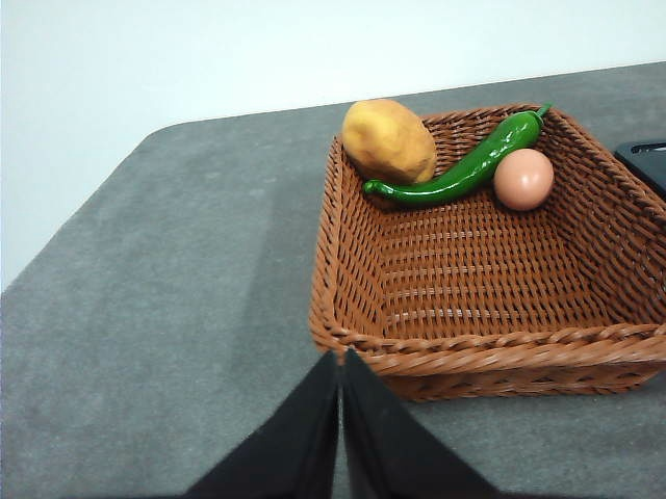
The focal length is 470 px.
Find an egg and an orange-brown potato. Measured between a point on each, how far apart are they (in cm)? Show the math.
Egg: pixel (524, 179), depth ≈ 34.7 cm
Orange-brown potato: pixel (388, 141), depth ≈ 35.2 cm
Gap in the image plane ≈ 10.3 cm
Depth gap = 35.2 - 34.7 = 0.5 cm
Distance = √(gap in the image plane² + depth gap²) = √(10.3² + 0.5²) = 10.3 cm
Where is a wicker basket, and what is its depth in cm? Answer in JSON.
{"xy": [468, 348], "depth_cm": 19.5}
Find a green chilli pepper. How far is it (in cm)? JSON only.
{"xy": [464, 165], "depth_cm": 38.7}
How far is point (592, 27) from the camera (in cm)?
65.9
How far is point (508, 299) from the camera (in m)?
0.291
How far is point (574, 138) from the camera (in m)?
0.352
